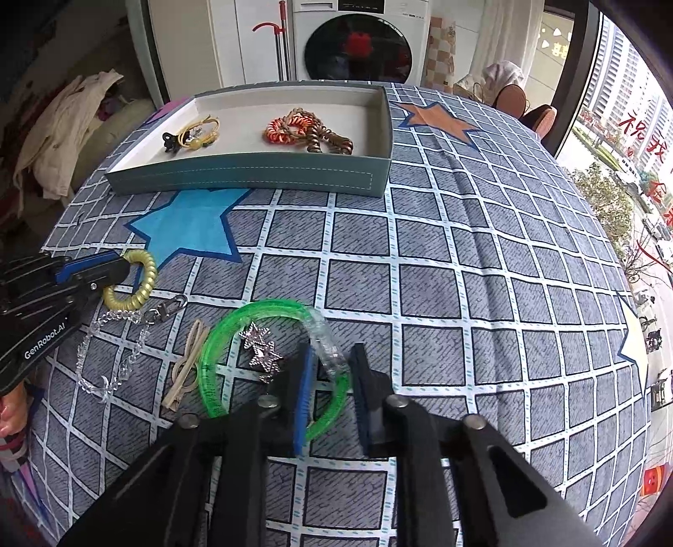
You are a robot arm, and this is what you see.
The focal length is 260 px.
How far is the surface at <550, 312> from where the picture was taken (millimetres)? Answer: 139 millimetres
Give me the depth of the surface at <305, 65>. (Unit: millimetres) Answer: 875 millimetres
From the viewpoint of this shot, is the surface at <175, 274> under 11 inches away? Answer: yes
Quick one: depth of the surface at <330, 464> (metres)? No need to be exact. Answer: 0.10 metres
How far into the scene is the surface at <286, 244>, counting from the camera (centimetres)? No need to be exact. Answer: 17 centimetres
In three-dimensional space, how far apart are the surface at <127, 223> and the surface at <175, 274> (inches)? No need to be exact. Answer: 4 inches
